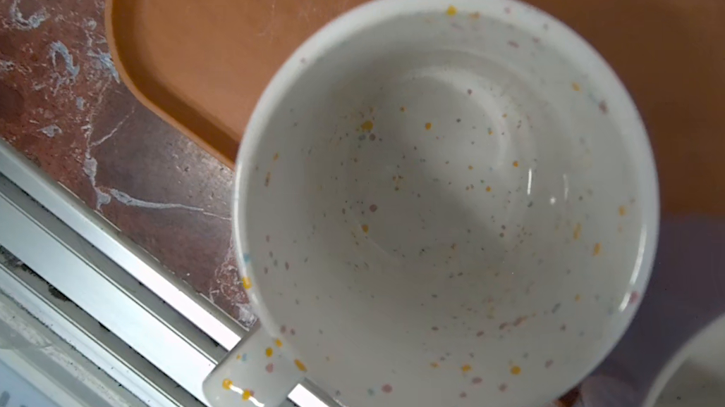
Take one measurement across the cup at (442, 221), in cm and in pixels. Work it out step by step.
Real size ~ 8.8 cm
Endpoints: (234, 191), (653, 253)
Size in the image = sqrt((653 - 234)**2 + (253 - 191)**2) = 424 px
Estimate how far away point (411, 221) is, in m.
0.192
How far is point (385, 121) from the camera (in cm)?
18.7
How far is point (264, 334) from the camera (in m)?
0.124
